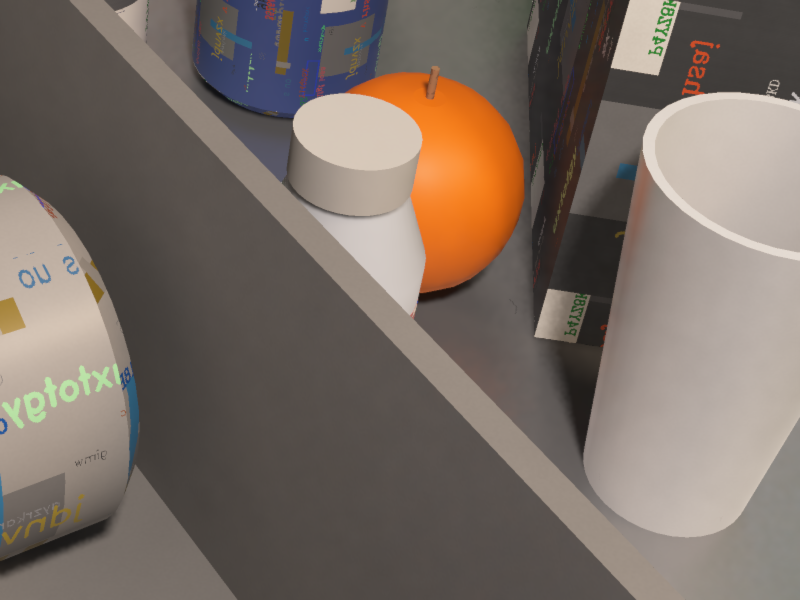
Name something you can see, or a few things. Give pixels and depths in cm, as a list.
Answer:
- cup [702,317]: 39.8 cm

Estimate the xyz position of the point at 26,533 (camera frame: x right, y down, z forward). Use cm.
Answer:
(-8.4, 5.3, 37.4)

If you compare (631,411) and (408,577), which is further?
(631,411)

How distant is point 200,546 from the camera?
420mm

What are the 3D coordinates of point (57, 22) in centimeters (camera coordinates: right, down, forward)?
(-8.2, -6.7, 39.8)

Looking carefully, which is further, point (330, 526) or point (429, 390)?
point (330, 526)

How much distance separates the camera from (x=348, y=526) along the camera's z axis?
1.157 ft

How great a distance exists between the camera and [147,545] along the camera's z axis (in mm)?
420

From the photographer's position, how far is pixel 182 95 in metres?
0.367

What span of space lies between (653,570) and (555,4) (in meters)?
0.328

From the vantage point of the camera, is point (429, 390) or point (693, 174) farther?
point (693, 174)

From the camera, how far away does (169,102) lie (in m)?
0.364

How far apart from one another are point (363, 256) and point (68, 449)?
0.080 meters

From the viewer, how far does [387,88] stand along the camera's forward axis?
1.603 feet

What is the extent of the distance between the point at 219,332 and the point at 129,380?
0.90 inches

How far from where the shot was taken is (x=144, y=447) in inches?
16.98

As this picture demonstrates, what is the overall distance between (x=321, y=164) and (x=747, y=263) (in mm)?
101

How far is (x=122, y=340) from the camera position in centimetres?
37.4
